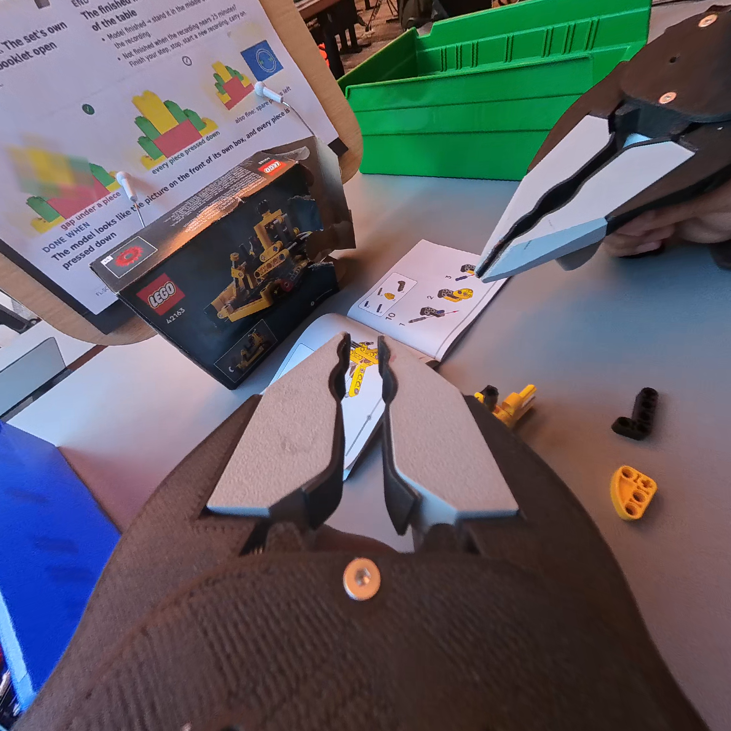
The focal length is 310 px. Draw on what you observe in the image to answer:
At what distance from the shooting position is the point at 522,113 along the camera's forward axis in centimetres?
28.6

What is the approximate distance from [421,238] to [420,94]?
0.485 feet

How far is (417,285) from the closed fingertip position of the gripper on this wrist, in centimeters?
15.1

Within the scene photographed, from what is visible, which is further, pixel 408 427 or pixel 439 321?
pixel 439 321

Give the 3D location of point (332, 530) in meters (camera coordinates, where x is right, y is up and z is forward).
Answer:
(-0.019, -0.099, 0.183)

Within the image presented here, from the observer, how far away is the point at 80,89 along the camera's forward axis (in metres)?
0.214

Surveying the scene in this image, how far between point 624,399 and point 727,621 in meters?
0.103

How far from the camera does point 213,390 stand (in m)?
0.276

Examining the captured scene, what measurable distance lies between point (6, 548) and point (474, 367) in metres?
0.256

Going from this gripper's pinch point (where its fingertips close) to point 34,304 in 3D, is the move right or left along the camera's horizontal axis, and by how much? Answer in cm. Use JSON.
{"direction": "left", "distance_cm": 23.0}

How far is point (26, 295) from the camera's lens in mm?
211

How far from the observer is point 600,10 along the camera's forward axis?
340mm

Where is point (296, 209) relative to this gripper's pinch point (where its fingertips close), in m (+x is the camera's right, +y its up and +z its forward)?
(-0.050, 0.099, 0.073)

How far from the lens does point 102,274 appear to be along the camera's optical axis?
0.176 m

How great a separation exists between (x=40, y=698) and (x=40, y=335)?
54.6 centimetres

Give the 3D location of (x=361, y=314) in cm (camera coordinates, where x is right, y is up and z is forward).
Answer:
(-0.4, 4.6, 27.6)

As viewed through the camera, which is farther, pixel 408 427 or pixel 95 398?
pixel 95 398

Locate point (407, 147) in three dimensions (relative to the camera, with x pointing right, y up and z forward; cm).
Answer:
(5.1, 26.7, 37.7)

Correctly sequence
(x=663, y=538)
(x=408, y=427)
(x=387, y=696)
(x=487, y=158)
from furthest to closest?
(x=487, y=158), (x=663, y=538), (x=408, y=427), (x=387, y=696)

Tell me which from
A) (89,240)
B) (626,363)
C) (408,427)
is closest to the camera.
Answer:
(408,427)

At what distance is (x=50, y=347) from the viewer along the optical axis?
0.389 m

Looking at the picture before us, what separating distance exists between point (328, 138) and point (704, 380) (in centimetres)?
36.2

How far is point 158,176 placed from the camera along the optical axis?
0.799ft

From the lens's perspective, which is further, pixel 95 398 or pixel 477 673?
pixel 95 398

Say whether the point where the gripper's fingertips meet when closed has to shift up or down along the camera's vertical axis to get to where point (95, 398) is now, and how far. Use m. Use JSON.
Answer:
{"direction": "down", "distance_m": 0.048}

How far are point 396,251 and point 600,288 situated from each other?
0.599 ft

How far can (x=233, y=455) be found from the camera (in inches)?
2.98
